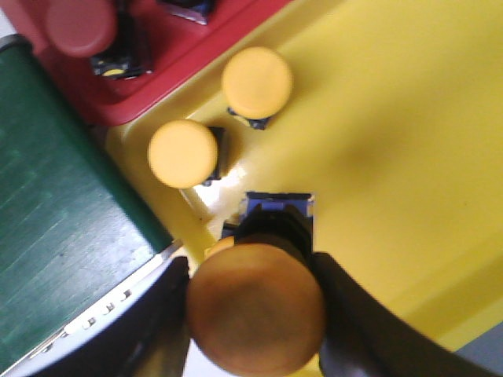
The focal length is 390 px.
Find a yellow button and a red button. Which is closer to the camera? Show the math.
Yellow button: pixel (255, 308), depth ≈ 9.0 cm
Red button: pixel (79, 24), depth ≈ 21.4 cm
Comparison: 9.0 < 21.4
Closer: yellow button
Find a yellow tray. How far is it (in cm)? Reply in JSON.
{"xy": [392, 156], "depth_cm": 28.2}
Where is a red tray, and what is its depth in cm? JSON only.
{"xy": [181, 58], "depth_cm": 28.4}
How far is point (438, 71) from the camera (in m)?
0.275
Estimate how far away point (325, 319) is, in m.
0.094
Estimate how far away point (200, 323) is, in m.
0.093
